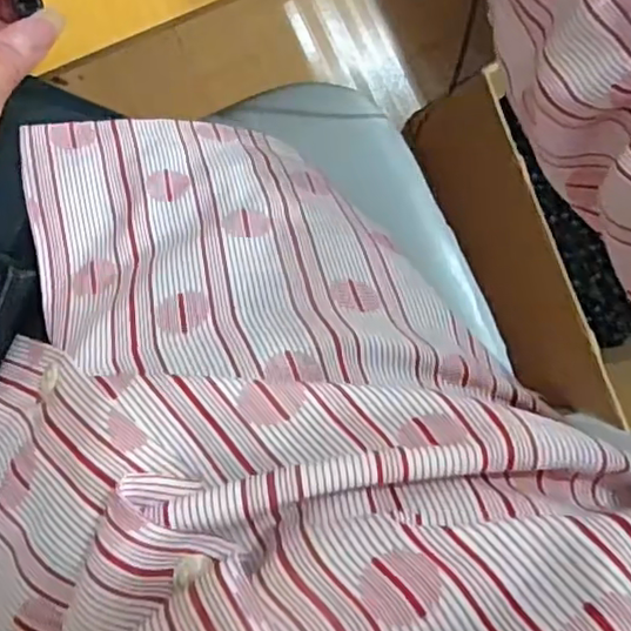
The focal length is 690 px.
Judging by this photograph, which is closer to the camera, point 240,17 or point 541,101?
point 541,101

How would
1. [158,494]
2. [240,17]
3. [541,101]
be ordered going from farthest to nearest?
1. [240,17]
2. [541,101]
3. [158,494]

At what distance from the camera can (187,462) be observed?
24.8cm

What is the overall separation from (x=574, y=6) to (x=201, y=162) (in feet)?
0.58

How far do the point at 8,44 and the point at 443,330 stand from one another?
22.3cm

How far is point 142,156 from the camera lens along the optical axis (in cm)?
32.4

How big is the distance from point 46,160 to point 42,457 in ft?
0.46

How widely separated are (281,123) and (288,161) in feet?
0.51

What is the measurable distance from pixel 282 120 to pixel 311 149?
0.03 meters

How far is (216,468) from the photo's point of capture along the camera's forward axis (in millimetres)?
247

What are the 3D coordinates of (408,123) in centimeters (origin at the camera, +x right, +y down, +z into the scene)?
(11.7, -25.3, 89.1)

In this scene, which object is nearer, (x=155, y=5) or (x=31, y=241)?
(x=31, y=241)

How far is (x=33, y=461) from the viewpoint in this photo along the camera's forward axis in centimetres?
25.7

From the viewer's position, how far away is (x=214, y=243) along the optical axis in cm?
29.5

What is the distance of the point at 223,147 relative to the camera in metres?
0.34

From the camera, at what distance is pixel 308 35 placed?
33.69 inches

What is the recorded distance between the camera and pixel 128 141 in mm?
327

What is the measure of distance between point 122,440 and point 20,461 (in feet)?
0.15

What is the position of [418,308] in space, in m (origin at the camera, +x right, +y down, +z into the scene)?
(0.042, -0.005, 0.310)

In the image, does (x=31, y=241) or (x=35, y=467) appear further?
(x=31, y=241)

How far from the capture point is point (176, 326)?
0.28 metres

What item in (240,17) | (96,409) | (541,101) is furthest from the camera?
(240,17)

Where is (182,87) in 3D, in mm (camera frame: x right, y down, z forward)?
(-173, -297, 845)
